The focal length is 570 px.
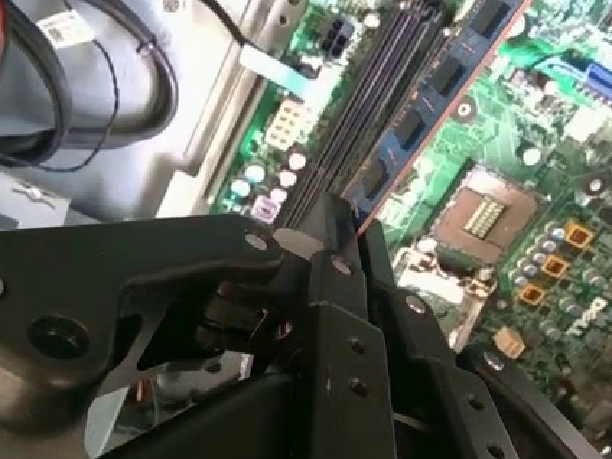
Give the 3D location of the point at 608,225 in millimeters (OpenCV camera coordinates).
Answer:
(148, -2, 273)

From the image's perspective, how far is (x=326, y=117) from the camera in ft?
0.808

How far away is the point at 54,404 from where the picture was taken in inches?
2.56

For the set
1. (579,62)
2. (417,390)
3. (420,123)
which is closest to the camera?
(417,390)

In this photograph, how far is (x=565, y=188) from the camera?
26.5cm

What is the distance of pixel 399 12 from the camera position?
22.7 cm

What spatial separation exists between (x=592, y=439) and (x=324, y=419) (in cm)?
27.7

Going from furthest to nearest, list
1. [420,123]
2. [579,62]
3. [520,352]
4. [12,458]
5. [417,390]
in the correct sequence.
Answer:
1. [520,352]
2. [579,62]
3. [420,123]
4. [417,390]
5. [12,458]

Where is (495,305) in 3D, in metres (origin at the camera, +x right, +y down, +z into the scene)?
(0.099, 0.040, 0.293)

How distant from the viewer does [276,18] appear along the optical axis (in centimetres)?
24.4

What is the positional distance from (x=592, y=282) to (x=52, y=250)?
0.269 m

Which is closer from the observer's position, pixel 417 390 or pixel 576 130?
pixel 417 390

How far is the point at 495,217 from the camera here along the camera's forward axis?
27.1 cm

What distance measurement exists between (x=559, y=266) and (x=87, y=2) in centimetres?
24.2

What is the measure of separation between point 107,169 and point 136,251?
20.1 centimetres

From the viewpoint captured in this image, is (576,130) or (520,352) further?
(520,352)

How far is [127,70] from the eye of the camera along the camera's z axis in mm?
257

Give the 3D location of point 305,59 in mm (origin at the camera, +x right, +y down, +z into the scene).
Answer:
(0, -70, 238)

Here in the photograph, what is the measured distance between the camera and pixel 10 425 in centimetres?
6.5

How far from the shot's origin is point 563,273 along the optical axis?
284 mm

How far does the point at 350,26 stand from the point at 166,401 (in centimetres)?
23.4

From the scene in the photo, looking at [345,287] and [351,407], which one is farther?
[345,287]

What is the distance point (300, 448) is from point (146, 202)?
0.232 meters
